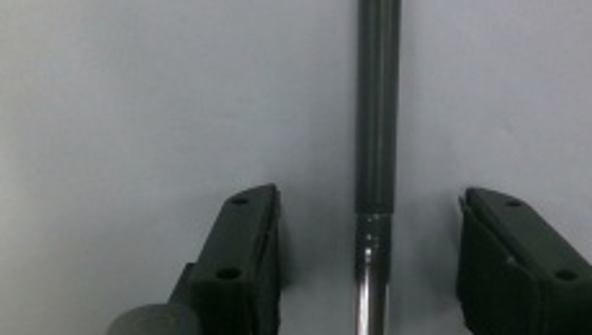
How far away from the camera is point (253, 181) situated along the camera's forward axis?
4.19 inches

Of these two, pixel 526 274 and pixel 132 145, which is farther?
pixel 132 145

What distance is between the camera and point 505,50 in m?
0.100

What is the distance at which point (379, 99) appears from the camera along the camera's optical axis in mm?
98

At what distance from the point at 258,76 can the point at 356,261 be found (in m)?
0.039

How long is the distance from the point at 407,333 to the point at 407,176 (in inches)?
1.24

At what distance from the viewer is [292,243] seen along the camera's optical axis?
10.7 centimetres

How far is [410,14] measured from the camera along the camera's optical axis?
10.0cm

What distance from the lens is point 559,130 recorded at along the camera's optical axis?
0.101 meters

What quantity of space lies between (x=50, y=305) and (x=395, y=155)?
7.4cm

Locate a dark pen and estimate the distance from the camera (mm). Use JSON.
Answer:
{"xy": [374, 122], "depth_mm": 98}

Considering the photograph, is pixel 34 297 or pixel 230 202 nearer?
pixel 230 202

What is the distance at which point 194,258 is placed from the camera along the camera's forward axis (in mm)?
109

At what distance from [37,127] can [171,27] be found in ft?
0.105

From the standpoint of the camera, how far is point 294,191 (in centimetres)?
10.6

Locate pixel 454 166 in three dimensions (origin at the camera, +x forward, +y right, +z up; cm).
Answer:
(10.4, 3.0, 0.0)

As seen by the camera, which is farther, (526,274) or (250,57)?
(250,57)

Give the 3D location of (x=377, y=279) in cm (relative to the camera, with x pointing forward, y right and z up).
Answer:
(10.3, 1.5, -2.1)
